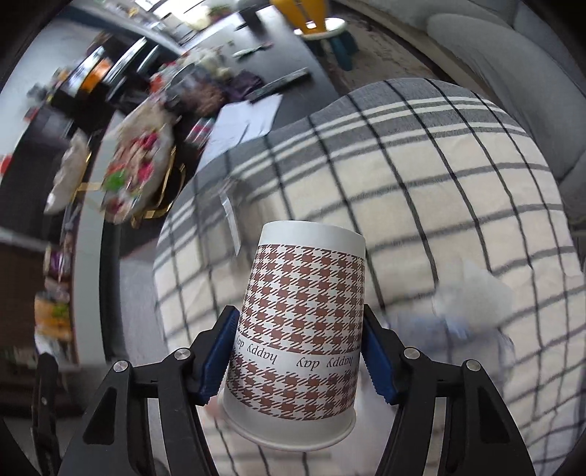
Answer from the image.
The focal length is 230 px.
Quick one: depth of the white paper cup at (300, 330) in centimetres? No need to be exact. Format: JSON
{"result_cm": 7}

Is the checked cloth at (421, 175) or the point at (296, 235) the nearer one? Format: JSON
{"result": "point at (296, 235)"}

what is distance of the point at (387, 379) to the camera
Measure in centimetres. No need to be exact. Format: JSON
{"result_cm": 7}

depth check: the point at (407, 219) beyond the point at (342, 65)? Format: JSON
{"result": false}

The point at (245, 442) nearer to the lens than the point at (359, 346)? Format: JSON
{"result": false}

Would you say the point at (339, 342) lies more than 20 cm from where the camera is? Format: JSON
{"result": false}

